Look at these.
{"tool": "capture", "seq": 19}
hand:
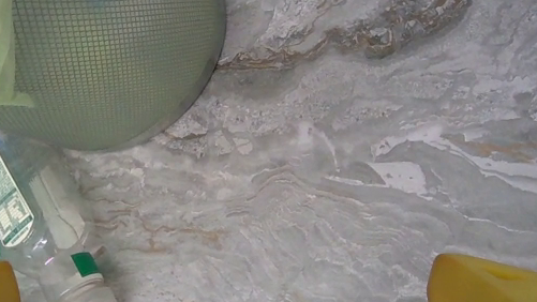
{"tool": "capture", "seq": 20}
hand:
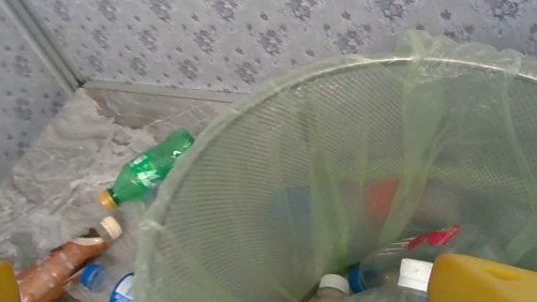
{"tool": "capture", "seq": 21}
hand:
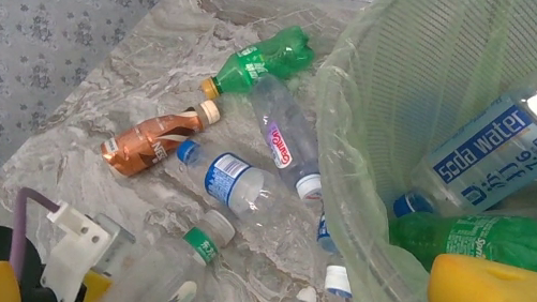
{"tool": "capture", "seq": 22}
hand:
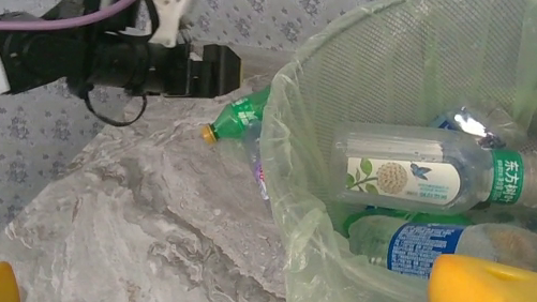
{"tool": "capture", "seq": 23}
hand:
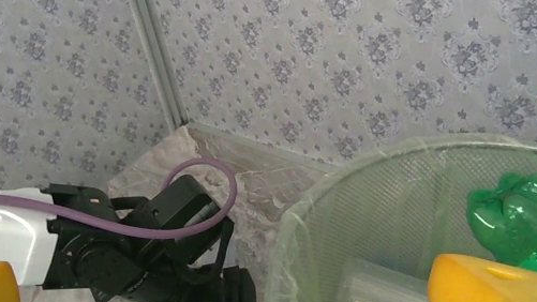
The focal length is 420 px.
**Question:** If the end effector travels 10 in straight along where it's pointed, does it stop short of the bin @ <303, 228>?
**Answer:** no

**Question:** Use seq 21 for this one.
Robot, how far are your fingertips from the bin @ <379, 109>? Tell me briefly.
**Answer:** It measures 7.9 in.

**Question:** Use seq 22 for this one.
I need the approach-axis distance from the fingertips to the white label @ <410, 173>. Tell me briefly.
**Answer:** Roughly 7.4 in.

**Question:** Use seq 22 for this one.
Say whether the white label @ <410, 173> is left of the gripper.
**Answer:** no

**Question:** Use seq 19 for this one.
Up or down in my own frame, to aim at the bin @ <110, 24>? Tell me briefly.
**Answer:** Needs to go up.

